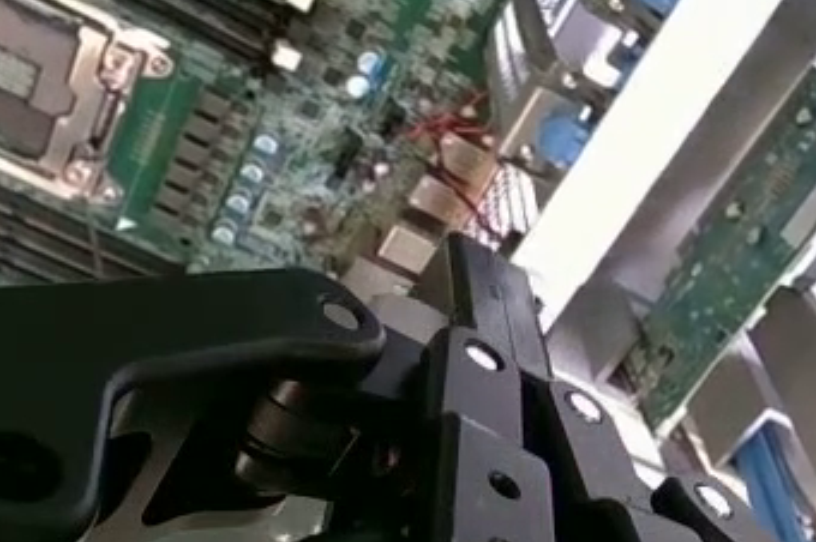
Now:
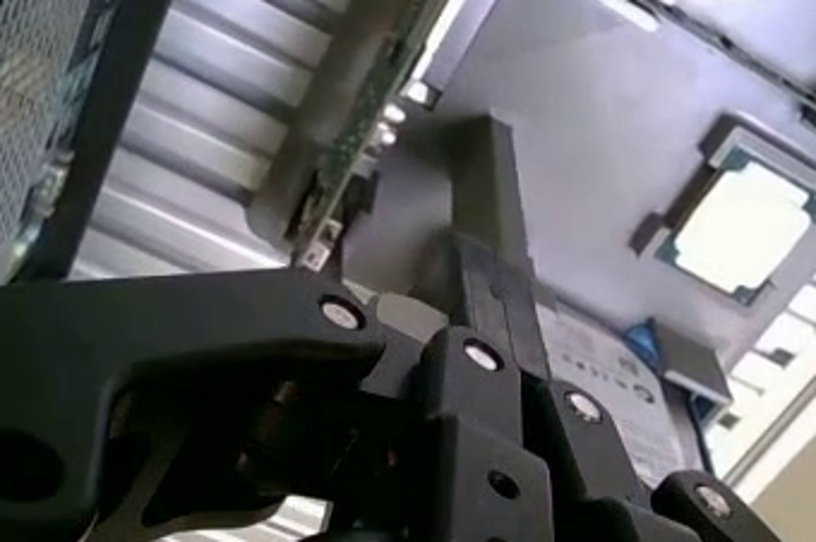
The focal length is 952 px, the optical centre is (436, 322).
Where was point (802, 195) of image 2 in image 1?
out of view
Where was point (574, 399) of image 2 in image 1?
on the gripper
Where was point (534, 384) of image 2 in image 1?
on the gripper
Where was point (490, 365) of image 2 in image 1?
on the gripper
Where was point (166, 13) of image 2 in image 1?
hidden
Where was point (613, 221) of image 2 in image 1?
out of view
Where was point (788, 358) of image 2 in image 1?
out of view
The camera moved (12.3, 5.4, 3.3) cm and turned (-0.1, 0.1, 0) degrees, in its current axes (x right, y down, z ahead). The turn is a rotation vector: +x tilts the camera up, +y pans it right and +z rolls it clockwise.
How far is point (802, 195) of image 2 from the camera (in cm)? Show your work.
Same point in image 1: out of view, so can't triangulate
Depth by eye ≈ 35.8 cm
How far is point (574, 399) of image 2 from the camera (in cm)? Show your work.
Same point in image 1: it moves with the camera, so can't triangulate
Depth by eye ≈ 12.7 cm
